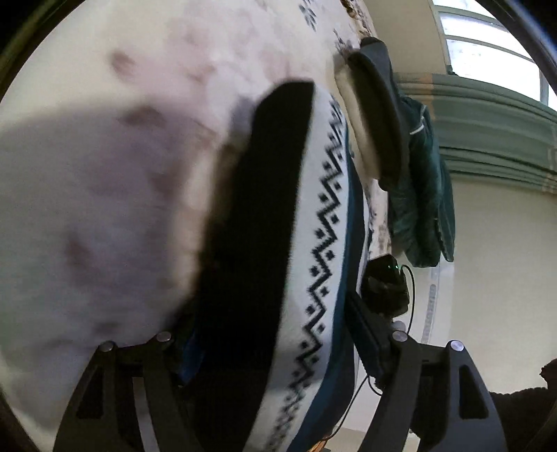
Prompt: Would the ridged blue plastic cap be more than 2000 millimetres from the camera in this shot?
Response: no ridged blue plastic cap in view

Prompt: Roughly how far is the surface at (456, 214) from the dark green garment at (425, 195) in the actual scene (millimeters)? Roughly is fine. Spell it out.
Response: eight hundred twenty-eight millimetres

